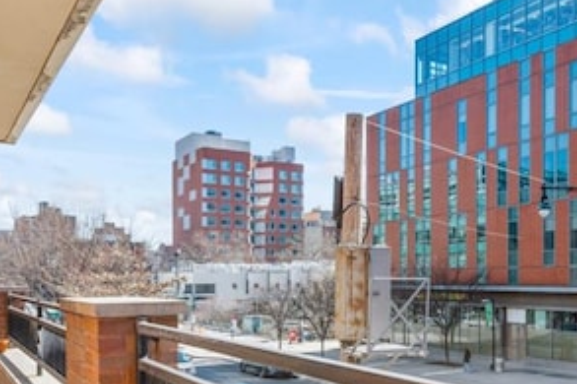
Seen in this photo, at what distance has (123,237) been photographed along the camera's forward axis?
101ft

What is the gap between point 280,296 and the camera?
37.3 metres

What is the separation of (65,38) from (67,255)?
86.1 ft

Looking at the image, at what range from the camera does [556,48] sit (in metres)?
28.5

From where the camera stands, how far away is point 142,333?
9.90ft

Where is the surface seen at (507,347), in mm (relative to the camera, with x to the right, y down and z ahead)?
(9933, 7069, 28287)

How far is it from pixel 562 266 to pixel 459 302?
483 cm

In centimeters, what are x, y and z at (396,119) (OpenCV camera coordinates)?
(635, -406, 3813)

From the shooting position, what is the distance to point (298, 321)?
1570 inches

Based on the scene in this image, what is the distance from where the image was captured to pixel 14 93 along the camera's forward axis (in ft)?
19.9

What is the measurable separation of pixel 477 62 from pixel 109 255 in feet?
66.0

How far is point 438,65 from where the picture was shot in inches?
1412

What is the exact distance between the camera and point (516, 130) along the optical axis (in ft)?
98.3

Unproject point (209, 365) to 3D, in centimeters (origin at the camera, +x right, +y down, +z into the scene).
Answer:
(-365, 817, 2988)

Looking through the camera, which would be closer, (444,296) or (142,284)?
(142,284)

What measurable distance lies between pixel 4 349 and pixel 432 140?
2948cm

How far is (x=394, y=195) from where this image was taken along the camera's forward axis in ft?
123

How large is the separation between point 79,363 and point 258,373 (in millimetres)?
23552

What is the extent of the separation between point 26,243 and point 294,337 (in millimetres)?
15090

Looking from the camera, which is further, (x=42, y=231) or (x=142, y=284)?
(x=42, y=231)

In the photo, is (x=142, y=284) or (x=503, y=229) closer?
(x=142, y=284)
